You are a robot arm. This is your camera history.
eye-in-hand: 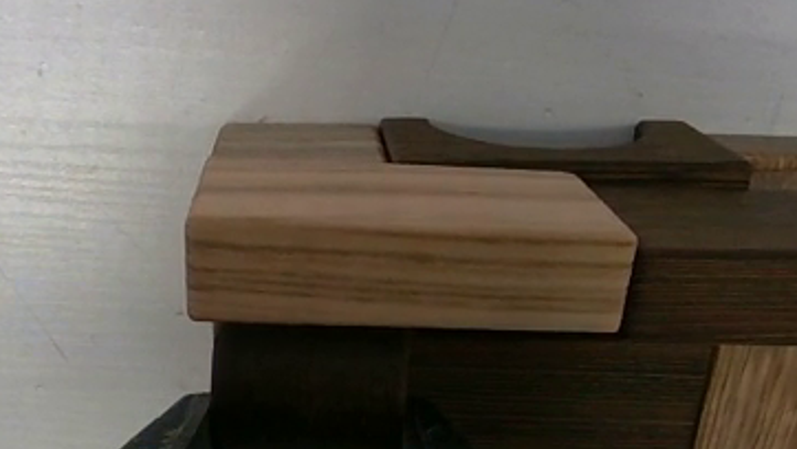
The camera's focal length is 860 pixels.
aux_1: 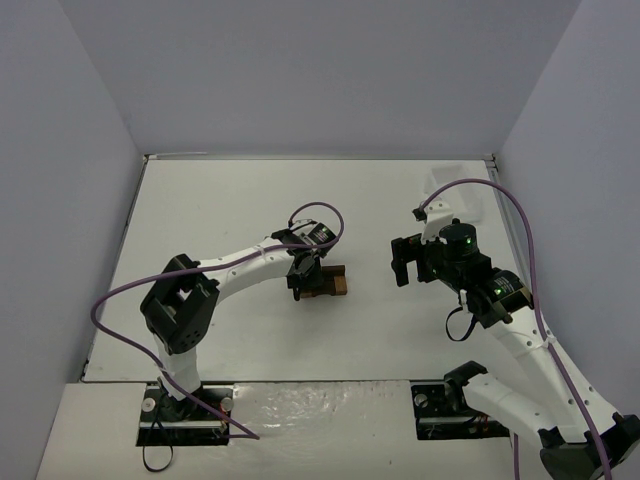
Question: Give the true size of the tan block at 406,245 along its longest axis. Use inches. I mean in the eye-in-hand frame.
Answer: Looks like 2.3 inches.

